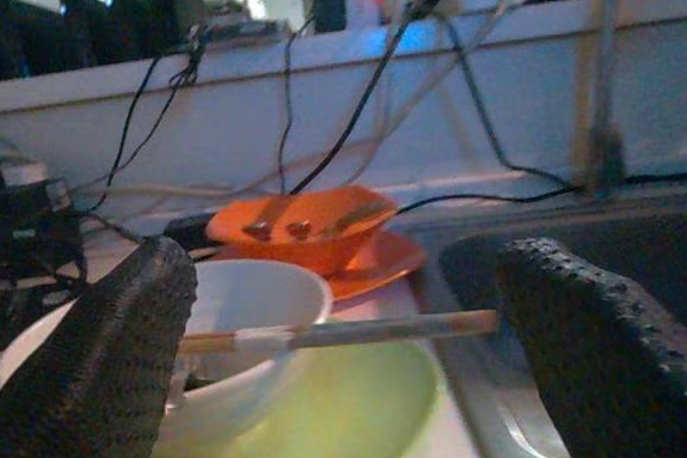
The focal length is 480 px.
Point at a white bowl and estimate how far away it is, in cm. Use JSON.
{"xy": [241, 292], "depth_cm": 30.7}
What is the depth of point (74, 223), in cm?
61.7
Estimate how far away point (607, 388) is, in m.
0.067
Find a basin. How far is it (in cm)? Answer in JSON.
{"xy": [502, 402], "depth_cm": 25.4}
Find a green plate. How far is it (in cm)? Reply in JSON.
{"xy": [324, 450], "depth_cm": 22.7}
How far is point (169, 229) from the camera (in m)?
0.605
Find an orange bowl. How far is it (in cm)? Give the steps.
Pixel: (326, 250)
Endpoints: (229, 244), (380, 225)
Apparent span = sqrt((380 - 229)^2 + (244 - 225)^2) = 152 px
Physical span ≈ 13.0 cm
Distance from the camera = focal length * physical span / apparent span = 480 * 13.0 / 152 = 41.1 cm
